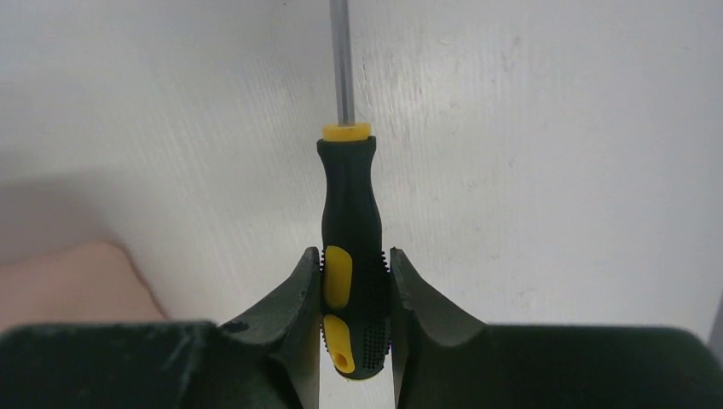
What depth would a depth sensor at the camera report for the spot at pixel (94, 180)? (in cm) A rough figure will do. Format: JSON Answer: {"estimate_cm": 24}
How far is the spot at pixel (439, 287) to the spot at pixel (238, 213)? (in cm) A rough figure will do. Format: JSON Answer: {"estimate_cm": 17}
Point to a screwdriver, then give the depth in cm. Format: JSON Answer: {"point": [349, 213], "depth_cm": 12}
